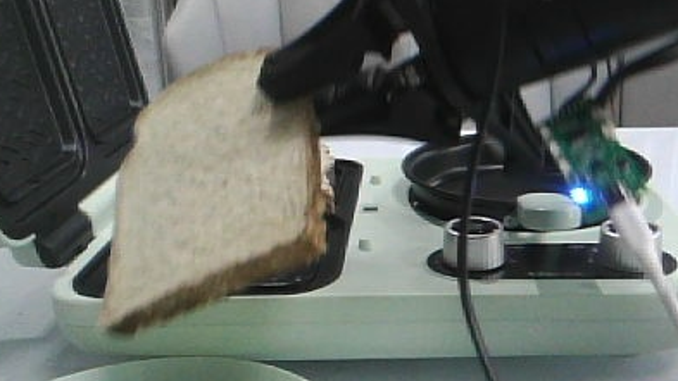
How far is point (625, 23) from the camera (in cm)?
28.9
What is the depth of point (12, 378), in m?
0.47
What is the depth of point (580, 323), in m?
0.43
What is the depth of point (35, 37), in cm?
48.3
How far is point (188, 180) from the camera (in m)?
0.37
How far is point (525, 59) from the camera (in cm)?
30.4
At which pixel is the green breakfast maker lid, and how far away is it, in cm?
(18, 68), 46.6 cm
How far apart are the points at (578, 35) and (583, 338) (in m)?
0.18
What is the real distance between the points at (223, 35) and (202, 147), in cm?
148.7
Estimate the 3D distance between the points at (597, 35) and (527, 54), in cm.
2.6
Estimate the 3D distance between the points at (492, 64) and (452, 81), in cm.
1.7
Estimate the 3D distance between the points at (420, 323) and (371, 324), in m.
0.02
